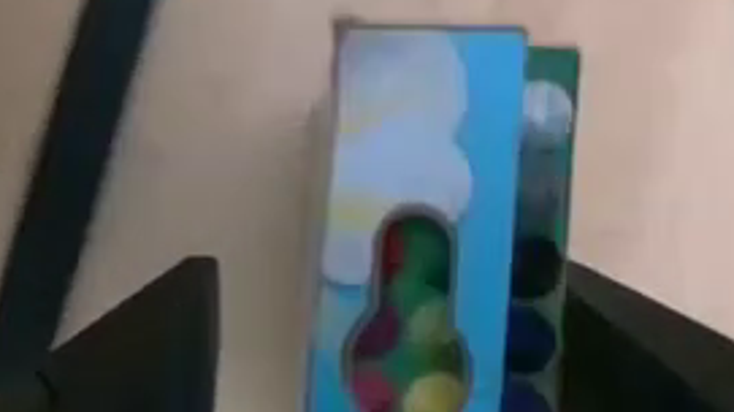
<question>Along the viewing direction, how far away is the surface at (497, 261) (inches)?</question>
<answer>About 3 in.</answer>
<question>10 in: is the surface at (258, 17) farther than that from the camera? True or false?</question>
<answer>False.</answer>
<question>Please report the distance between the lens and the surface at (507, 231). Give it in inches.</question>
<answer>About 3 in.</answer>
